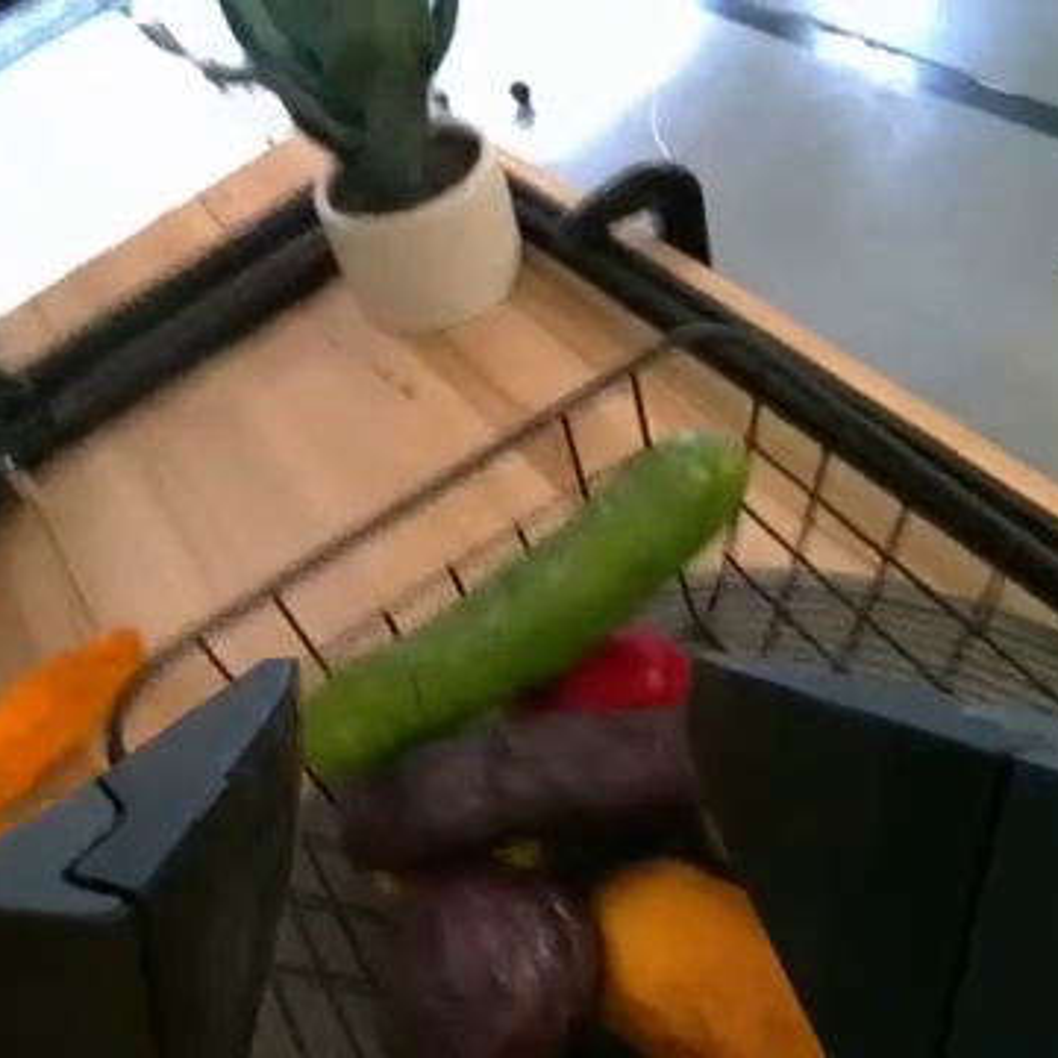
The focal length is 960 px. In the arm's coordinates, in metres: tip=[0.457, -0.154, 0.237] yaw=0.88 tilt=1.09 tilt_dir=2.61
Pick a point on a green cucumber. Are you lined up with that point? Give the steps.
Green cucumber: pixel (542, 601)
Going straight down, the gripper lands: below the image
Offset right in the image ≈ -0.013 m
Offset up in the image ≈ 0.111 m
Image right, in the arm's axes = (cos(yaw), sin(yaw)) = (cos(0.88), sin(0.88)) = (0.637, 0.771)
Image up, in the arm's axes = (-sin(yaw), cos(yaw)) = (-0.771, 0.637)
Move = offset right × image right + offset up × image up = -0.013 × (0.637, 0.771) + 0.111 × (-0.771, 0.637) = (-0.094, 0.061) m
Goal = tip + move = (0.457, -0.154) + (-0.094, 0.061) = (0.363, -0.093) m
Distance to move = √((-0.094)² + 0.061²) = 0.112 m
Lined up (within 0.02 m)? 0.112 ≥ 0.02, so no
